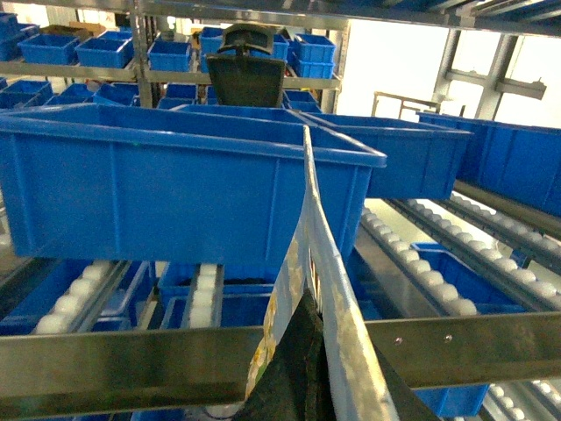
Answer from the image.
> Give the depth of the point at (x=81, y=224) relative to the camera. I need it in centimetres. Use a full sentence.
From the viewpoint of this photo, the point at (x=81, y=224) is 43.2 centimetres away.
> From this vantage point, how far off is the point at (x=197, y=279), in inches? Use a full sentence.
Seen from the camera, the point at (x=197, y=279) lies at a depth of 18.1 inches.
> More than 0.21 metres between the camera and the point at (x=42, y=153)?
yes
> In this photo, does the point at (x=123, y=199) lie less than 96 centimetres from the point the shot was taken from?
yes
